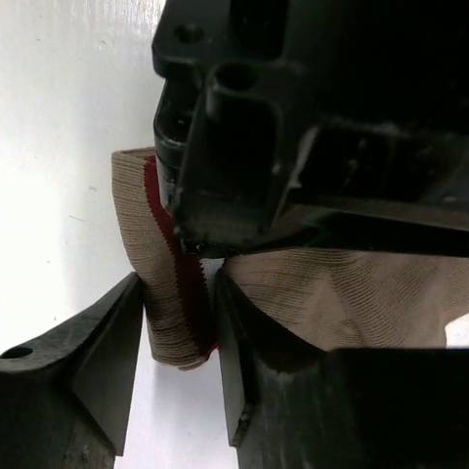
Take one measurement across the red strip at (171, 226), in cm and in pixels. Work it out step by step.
Real size ~ 7.4 cm
Edges: (150, 158), (211, 351)
Size in the image = sqrt((211 - 150)**2 + (351 - 158)**2) = 202 px
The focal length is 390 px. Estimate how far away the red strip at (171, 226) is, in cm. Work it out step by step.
Distance = focal length * real size / size in the image = 390 * 7.4 / 202 = 14.3 cm
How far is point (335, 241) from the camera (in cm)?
9.6
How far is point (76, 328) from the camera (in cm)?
9.0
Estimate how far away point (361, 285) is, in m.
0.134
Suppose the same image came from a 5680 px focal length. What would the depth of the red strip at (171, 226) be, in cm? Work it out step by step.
Distance = focal length * real size / size in the image = 5680 * 7.4 / 202 = 208.1 cm
